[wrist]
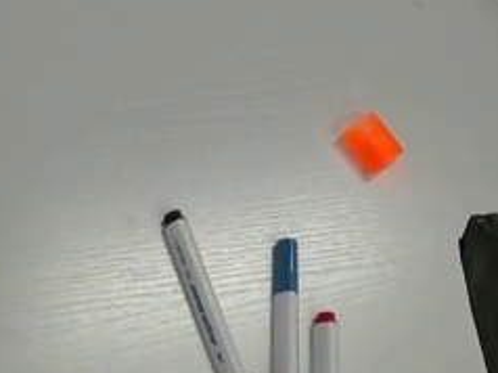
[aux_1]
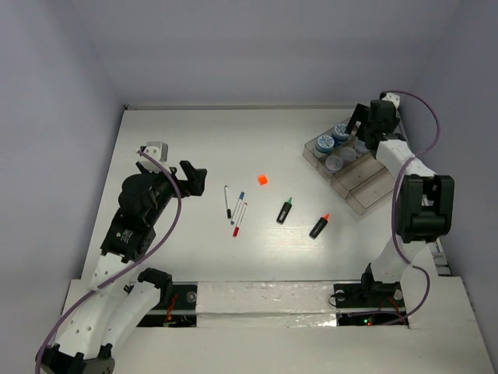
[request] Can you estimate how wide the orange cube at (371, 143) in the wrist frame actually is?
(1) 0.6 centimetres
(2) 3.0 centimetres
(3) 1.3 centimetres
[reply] (2) 3.0 centimetres
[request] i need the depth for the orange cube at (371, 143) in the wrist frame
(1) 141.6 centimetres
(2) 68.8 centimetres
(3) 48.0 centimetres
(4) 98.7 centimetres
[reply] (3) 48.0 centimetres
